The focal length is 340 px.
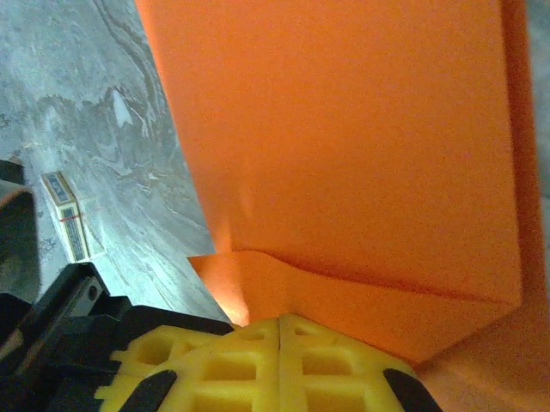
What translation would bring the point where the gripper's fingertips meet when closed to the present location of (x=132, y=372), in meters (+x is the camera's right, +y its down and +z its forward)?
(-0.043, 0.014, 0.005)

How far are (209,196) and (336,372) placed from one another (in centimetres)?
6.6

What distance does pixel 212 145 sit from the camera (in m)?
0.101

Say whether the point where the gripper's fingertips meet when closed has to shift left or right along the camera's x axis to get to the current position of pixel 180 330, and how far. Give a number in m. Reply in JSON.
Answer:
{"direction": "left", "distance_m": 0.034}

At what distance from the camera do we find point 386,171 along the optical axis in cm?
6.3

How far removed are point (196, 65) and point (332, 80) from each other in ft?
0.159

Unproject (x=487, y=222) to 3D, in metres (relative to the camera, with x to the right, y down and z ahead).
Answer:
(0.034, 0.003, 0.053)

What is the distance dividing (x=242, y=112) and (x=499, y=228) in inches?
2.48

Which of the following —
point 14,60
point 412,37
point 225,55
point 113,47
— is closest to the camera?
point 412,37

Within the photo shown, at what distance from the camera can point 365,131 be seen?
0.208ft

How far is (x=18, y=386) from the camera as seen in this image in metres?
0.092

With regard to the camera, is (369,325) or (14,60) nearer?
(369,325)

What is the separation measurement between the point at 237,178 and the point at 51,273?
69.5 centimetres

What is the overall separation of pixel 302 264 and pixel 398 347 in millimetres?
30

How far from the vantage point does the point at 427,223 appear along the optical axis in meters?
0.061

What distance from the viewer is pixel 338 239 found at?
0.251 feet

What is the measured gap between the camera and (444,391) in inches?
2.70

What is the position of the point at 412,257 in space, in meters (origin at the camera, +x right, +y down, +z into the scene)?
(0.027, 0.010, 0.065)

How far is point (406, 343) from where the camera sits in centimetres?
6.7

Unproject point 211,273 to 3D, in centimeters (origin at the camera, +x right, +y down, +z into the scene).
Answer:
(-2.3, 2.4, 11.8)

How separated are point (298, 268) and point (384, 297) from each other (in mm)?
24

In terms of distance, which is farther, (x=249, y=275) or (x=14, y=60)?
(x=14, y=60)

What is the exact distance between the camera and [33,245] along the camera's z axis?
0.090 m

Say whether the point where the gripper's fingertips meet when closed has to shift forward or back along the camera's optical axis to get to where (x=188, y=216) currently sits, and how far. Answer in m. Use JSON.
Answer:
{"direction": "forward", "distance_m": 0.047}

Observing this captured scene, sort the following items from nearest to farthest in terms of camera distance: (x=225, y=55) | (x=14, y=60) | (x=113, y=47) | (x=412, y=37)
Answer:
1. (x=412, y=37)
2. (x=225, y=55)
3. (x=113, y=47)
4. (x=14, y=60)

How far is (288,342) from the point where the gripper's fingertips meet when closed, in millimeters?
19
